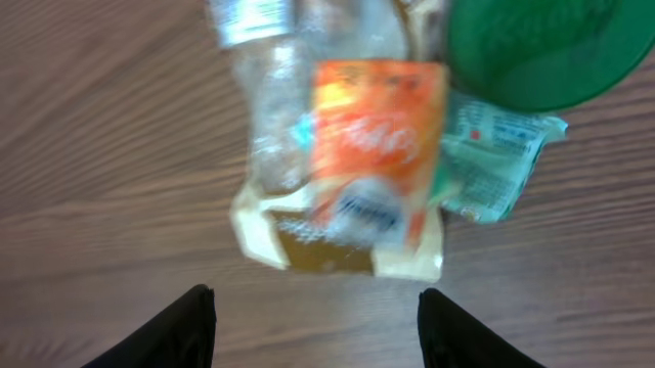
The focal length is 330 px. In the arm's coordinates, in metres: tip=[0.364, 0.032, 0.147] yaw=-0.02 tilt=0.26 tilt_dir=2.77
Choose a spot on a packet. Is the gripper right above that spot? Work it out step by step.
Packet: pixel (494, 139)
Where the gripper would land: (356, 218)
Offset right in the picture ≈ 0.063 m
Offset up in the picture ≈ 0.028 m
Picture right, in the arm's axes = (cos(yaw), sin(yaw)) = (cos(-0.02), sin(-0.02)) = (1.000, -0.020)
Picture up, in the arm's axes = (-sin(yaw), cos(yaw)) = (0.020, 1.000)
Move = offset right × picture right + offset up × picture up = 0.063 × (1.000, -0.020) + 0.028 × (0.020, 1.000) = (0.064, 0.027) m
Target = tip + move = (0.364, 0.032) + (0.064, 0.027) = (0.428, 0.059) m
Distance to move = √(0.064² + 0.027²) = 0.069 m
Lined up (within 0.02 m)? 0.069 ≥ 0.02, so no
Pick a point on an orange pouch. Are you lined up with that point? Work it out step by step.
Orange pouch: pixel (381, 96)
Where the gripper would land: (356, 218)
Offset right in the picture ≈ 0.007 m
Offset up in the picture ≈ 0.053 m
Picture right, in the arm's axes = (cos(yaw), sin(yaw)) = (cos(-0.02), sin(-0.02)) = (1.000, -0.020)
Picture up, in the arm's axes = (-sin(yaw), cos(yaw)) = (0.020, 1.000)
Move = offset right × picture right + offset up × picture up = 0.007 × (1.000, -0.020) + 0.053 × (0.020, 1.000) = (0.008, 0.053) m
Target = tip + move = (0.364, 0.032) + (0.008, 0.053) = (0.372, 0.085) m
Distance to move = √(0.008² + 0.053²) = 0.054 m
Lined up (within 0.02 m)? 0.054 ≥ 0.02, so no
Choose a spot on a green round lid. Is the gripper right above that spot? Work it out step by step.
Green round lid: pixel (539, 52)
Where the gripper would land: (356, 218)
Offset right in the picture ≈ 0.062 m
Offset up in the picture ≈ 0.069 m
Picture right, in the arm's axes = (cos(yaw), sin(yaw)) = (cos(-0.02), sin(-0.02)) = (1.000, -0.020)
Picture up, in the arm's axes = (-sin(yaw), cos(yaw)) = (0.020, 1.000)
Move = offset right × picture right + offset up × picture up = 0.062 × (1.000, -0.020) + 0.069 × (0.020, 1.000) = (0.063, 0.068) m
Target = tip + move = (0.364, 0.032) + (0.063, 0.068) = (0.427, 0.100) m
Distance to move = √(0.063² + 0.068²) = 0.093 m
Lined up (within 0.02 m)? 0.093 ≥ 0.02, so no
